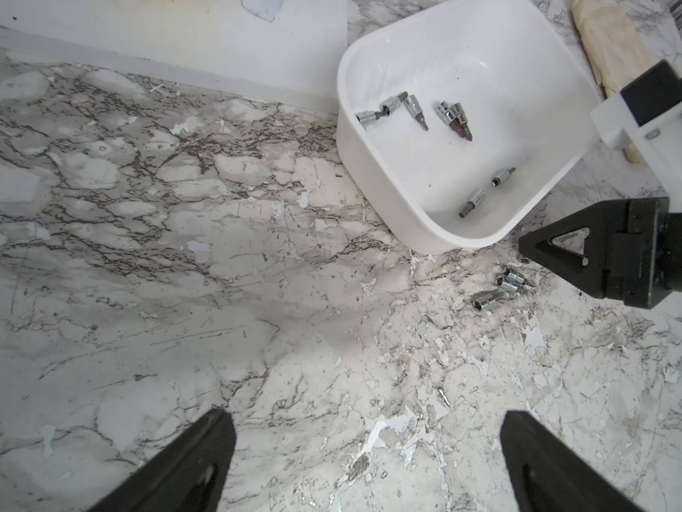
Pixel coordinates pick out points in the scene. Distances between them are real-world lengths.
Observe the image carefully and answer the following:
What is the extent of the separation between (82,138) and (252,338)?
0.561ft

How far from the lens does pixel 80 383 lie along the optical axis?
0.179m

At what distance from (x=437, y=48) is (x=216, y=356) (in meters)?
0.329

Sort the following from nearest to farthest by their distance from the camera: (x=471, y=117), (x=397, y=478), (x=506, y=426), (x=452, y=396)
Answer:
(x=506, y=426)
(x=397, y=478)
(x=452, y=396)
(x=471, y=117)

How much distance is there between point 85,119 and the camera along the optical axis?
0.704ft

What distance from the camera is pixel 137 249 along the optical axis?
202mm

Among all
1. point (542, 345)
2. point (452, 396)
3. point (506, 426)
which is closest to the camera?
point (506, 426)

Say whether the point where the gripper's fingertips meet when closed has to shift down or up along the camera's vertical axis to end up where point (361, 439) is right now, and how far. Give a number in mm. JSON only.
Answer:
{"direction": "down", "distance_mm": 71}

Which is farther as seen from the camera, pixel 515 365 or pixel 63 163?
pixel 515 365

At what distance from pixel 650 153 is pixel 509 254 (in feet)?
0.402

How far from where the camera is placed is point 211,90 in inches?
9.38

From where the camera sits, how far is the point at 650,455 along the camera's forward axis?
0.820ft

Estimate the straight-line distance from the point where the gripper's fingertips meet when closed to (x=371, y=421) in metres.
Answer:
0.129

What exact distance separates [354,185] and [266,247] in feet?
0.291

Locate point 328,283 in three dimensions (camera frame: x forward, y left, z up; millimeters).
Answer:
(223, 9, -20)

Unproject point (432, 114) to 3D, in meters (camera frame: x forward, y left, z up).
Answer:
(0.286, -0.094, 0.134)

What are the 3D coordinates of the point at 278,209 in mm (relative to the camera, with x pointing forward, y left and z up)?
(229, 48, 33)

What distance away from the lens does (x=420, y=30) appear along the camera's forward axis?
0.238 meters

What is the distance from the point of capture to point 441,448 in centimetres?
21.2

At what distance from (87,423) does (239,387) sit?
0.264 ft

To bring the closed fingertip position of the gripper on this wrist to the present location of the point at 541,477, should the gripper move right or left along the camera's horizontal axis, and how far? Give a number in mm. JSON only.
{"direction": "right", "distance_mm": 44}

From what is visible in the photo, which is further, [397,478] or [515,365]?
[515,365]

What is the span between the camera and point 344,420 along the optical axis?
0.664 feet

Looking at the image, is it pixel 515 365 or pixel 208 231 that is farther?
pixel 515 365

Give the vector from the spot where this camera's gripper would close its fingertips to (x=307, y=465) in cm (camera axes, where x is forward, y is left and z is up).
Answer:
(9.7, 3.0, -7.8)

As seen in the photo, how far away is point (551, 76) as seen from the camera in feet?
0.866

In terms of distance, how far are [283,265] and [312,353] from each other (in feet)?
0.212
